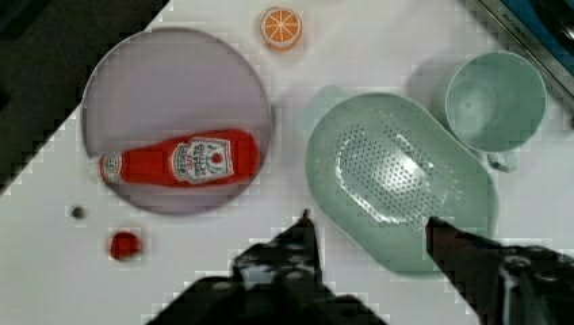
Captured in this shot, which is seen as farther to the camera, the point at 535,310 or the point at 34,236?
the point at 34,236

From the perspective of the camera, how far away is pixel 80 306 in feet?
1.872

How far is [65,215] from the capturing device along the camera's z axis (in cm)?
57.4

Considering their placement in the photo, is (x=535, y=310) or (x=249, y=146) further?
(x=249, y=146)

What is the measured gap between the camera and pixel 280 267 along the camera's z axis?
4.49 inches

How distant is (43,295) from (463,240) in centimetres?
60.0

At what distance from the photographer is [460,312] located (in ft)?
1.908

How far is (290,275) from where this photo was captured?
0.109 metres

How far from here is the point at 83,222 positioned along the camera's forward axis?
0.573 m

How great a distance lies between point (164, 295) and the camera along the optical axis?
573mm

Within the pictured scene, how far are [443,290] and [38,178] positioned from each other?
578mm

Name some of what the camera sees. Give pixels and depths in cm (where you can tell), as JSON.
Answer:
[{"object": "small red strawberry", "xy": [126, 244]}, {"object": "red ketchup bottle", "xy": [179, 161], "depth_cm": 52.5}, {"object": "round grey plate", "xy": [168, 81]}, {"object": "pale green oblong plastic strainer", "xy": [398, 179]}, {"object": "orange", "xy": [280, 27]}]

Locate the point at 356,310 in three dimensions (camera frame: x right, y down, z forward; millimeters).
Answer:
(13, 31, 86)

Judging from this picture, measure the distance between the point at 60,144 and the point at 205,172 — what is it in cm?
21.7

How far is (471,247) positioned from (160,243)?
501 mm

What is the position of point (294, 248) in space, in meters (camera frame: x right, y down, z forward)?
(0.000, 0.028, 0.129)

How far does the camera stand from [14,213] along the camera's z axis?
1.878ft
